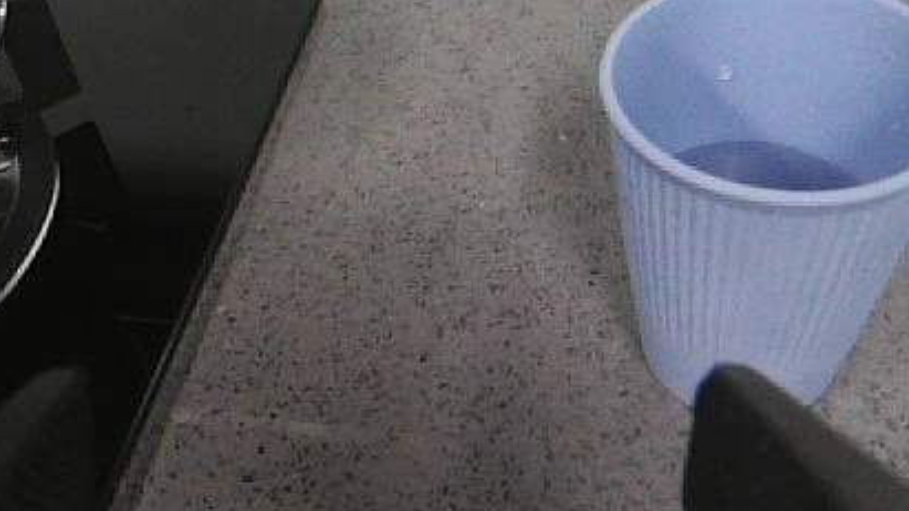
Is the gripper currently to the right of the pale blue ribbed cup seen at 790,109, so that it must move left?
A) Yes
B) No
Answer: B)
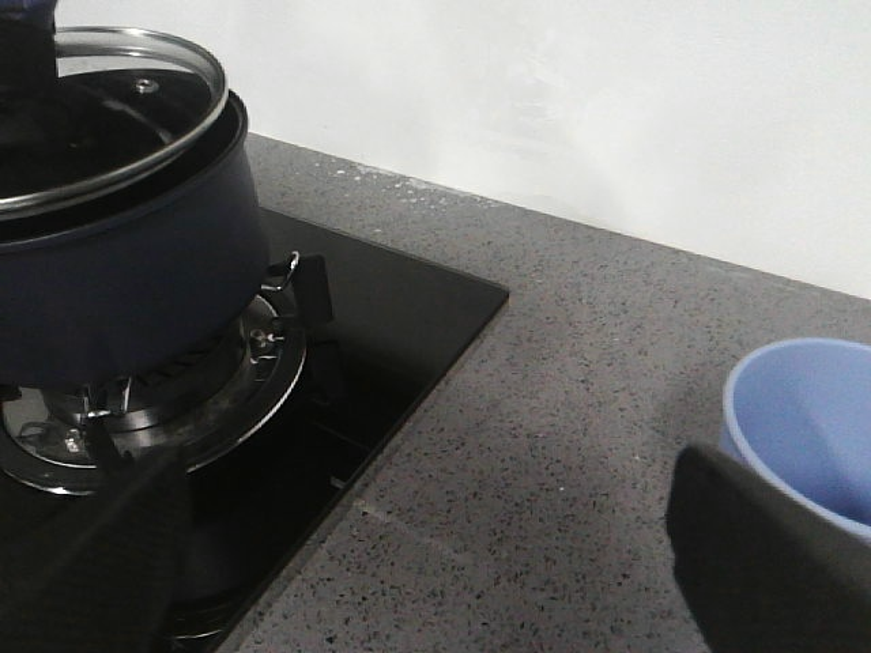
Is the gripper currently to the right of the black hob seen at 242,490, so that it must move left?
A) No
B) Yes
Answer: B)
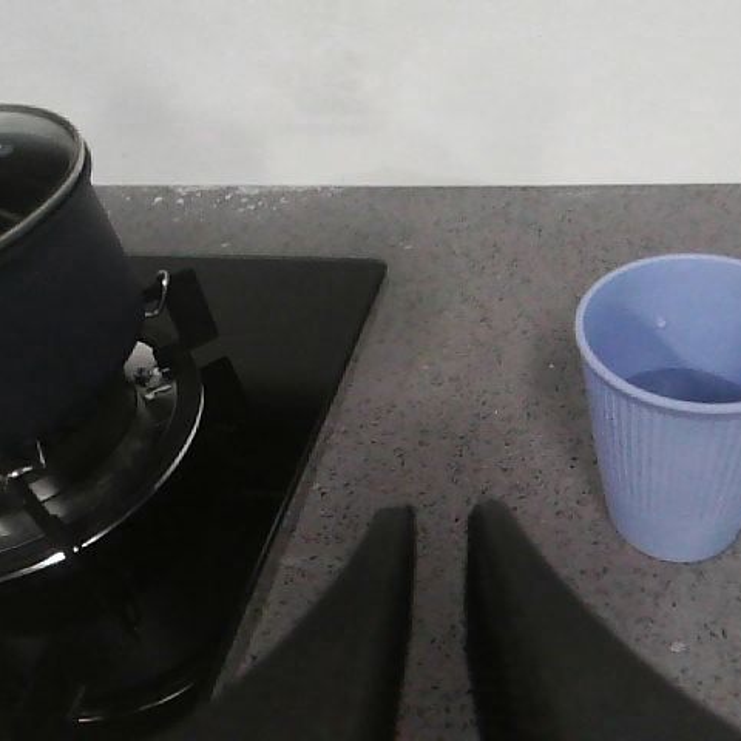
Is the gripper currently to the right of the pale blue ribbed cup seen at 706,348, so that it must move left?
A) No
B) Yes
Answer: A)
